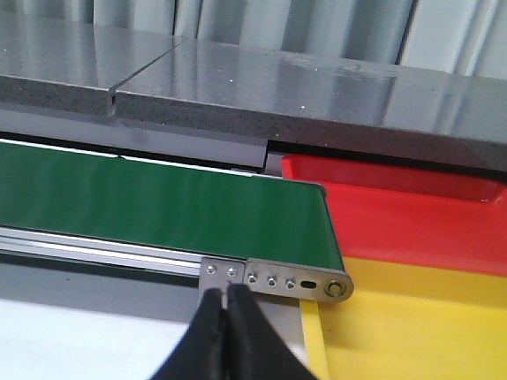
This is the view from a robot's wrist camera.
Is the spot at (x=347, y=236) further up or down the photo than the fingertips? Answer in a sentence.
In the photo, the spot at (x=347, y=236) appears further up.

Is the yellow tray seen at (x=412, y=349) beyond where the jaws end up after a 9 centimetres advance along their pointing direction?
yes

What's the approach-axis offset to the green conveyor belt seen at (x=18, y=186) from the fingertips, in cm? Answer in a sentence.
In the pointing direction, the distance still to close between the jaws and the green conveyor belt seen at (x=18, y=186) is 26.6 centimetres.

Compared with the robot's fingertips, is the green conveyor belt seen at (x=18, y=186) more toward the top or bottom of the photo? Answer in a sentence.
The green conveyor belt seen at (x=18, y=186) is closer to the top edge than the robot's fingertips.

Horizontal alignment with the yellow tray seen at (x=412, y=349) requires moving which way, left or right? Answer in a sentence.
To reach the yellow tray seen at (x=412, y=349), the hand has to go right.

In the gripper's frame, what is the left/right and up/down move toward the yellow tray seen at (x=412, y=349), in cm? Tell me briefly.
It's 14.9 centimetres right and 16.5 centimetres down.

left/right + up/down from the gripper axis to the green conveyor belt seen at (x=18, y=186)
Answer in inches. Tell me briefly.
It's 7.3 inches left and 2.0 inches down.

